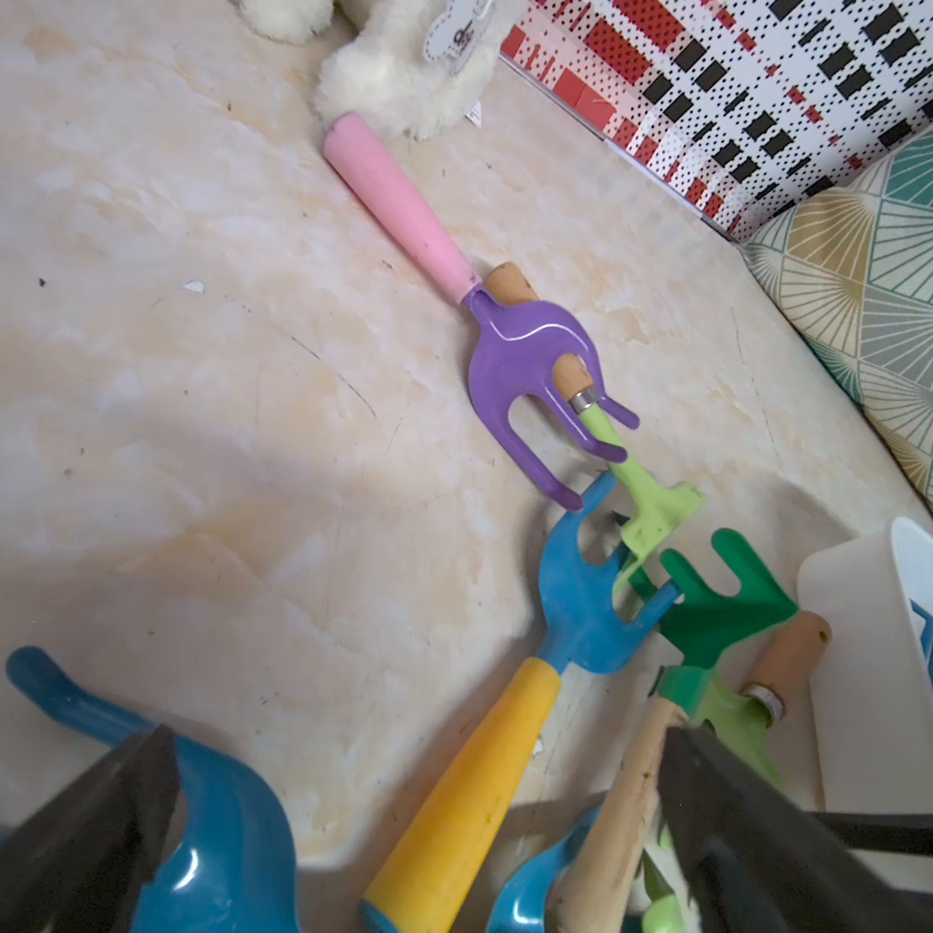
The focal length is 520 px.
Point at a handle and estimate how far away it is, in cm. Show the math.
Pixel: (357, 153)
Edges: (333, 124), (467, 294)
Apparent size = √((467 − 333)² + (294 − 124)²) = 216 px
Real size ≈ 10.1 cm
Depth = focal length × real size / apparent size = 520 × 10.1 / 216 = 24.3 cm
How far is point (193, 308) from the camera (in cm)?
20.4
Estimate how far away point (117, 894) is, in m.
0.085
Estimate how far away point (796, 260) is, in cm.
52.2
